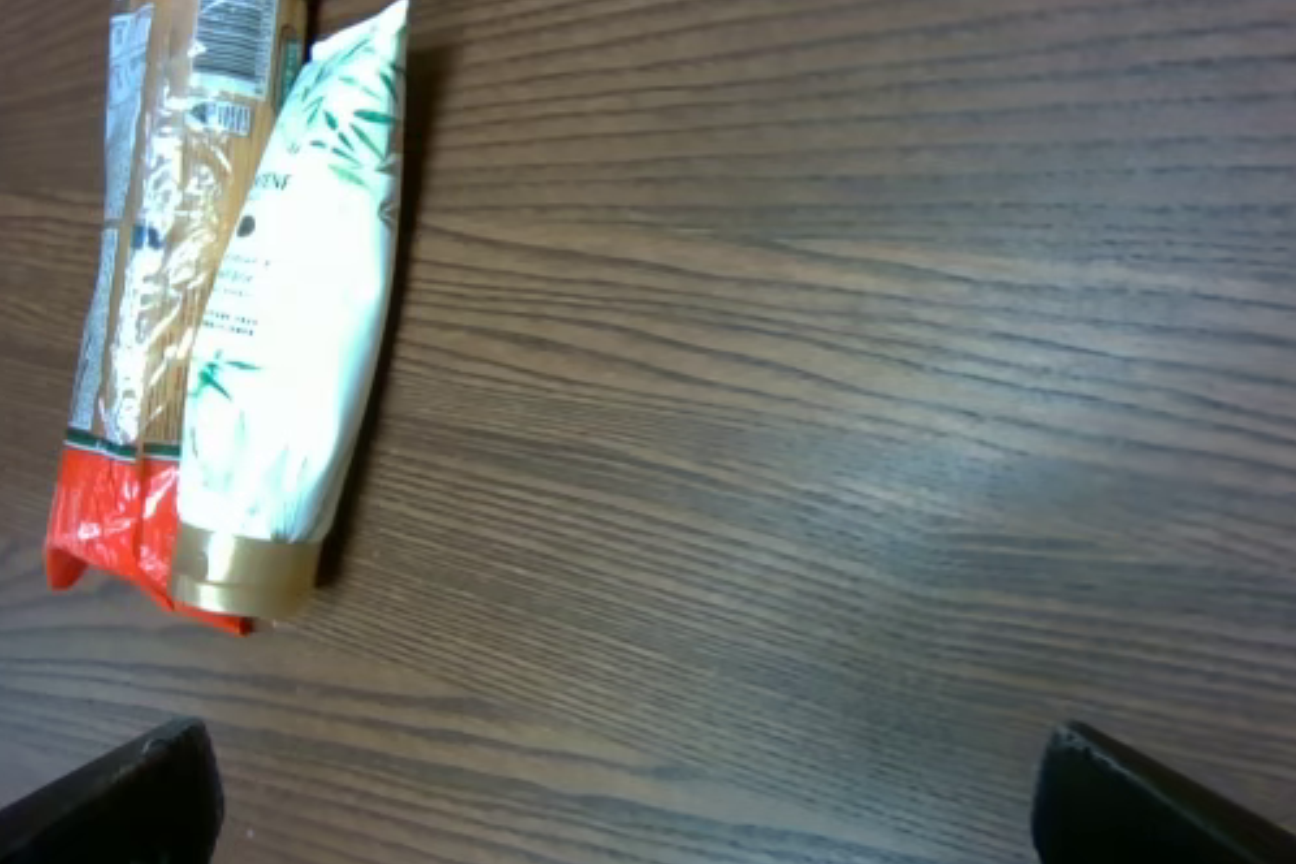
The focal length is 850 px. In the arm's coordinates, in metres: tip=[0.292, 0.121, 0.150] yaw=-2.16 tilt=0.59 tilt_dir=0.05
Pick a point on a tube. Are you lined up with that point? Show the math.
Tube: at (284, 352)
Where the gripper would land: (832, 596)
Offset right in the image: about -0.175 m
Offset up in the image: about 0.075 m
Image right, in the arm's axes = (cos(yaw), sin(yaw)) = (cos(-2.16), sin(-2.16)) = (-0.556, -0.831)
Image up, in the arm's axes = (-sin(yaw), cos(yaw)) = (0.831, -0.556)
Move = offset right * image right + offset up * image up = -0.175 * (-0.556, -0.831) + 0.075 * (0.831, -0.556) = (0.160, 0.104) m
New position = tip + move = (0.292, 0.121) + (0.160, 0.104) = (0.452, 0.225) m
Length of the move = sqrt(0.160^2 + 0.104^2) = 0.191 m
Lined up (within 0.02 m)? 0.191 >= 0.02, so no
